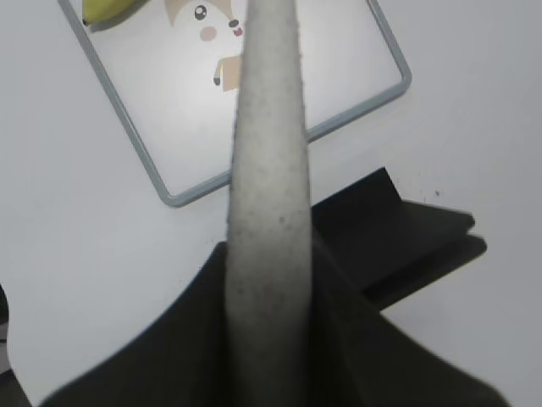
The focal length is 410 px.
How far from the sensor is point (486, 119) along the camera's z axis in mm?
343

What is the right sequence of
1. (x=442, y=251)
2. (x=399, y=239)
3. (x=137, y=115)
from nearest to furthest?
(x=442, y=251) < (x=399, y=239) < (x=137, y=115)

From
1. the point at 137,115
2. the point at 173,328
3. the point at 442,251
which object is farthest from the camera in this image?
the point at 137,115

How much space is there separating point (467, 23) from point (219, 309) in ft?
1.12

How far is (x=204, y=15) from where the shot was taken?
329 mm

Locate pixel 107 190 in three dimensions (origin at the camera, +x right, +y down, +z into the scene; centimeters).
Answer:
(-13.4, 0.2, 33.9)

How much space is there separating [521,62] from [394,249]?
0.697 ft

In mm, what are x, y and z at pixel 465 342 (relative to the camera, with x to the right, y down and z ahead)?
(163, 131, 354)

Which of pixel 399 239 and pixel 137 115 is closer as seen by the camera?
pixel 399 239

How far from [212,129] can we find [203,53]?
0.06 meters

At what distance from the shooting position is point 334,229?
34.3 centimetres

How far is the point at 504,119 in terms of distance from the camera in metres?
0.34

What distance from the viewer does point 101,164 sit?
13.31 inches

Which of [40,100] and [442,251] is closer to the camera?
[442,251]

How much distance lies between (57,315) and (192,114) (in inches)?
7.84

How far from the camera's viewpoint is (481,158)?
34.5 centimetres

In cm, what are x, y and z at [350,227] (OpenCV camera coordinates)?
(6.2, 3.2, 33.3)

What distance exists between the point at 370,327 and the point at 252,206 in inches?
1.31

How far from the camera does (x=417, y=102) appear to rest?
0.34 meters

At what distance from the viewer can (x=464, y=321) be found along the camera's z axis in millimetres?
353

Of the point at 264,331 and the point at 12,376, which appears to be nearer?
the point at 264,331

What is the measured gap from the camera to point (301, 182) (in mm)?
93

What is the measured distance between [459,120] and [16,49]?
360 mm
